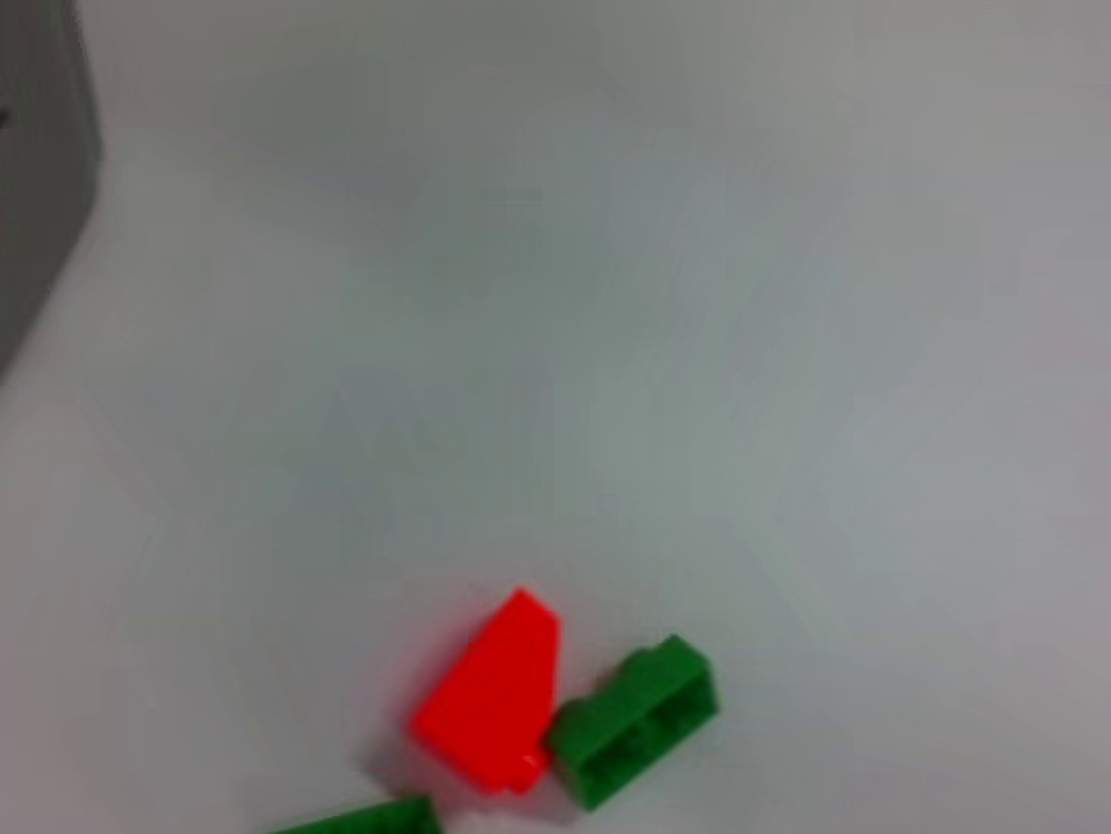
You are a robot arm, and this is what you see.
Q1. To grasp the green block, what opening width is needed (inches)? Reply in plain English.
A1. I'd estimate 0.7 inches.

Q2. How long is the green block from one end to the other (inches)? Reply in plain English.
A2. close to 1.3 inches

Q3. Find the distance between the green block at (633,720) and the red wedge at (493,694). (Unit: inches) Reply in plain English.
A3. Roughly 1.0 inches.

